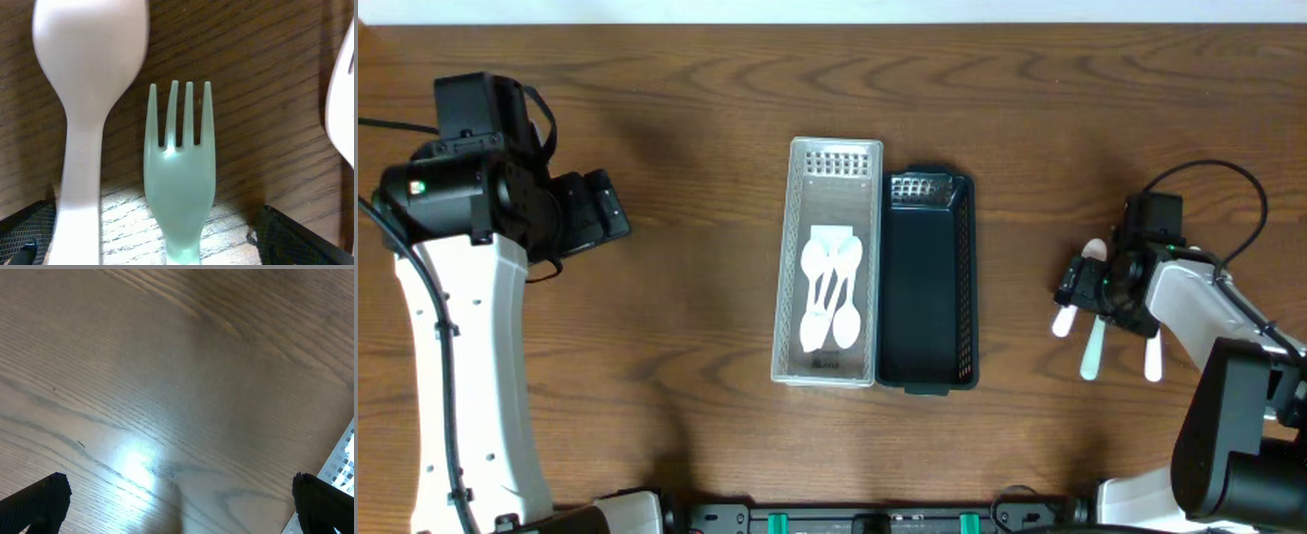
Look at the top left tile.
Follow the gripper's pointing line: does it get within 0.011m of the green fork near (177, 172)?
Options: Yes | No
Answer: No
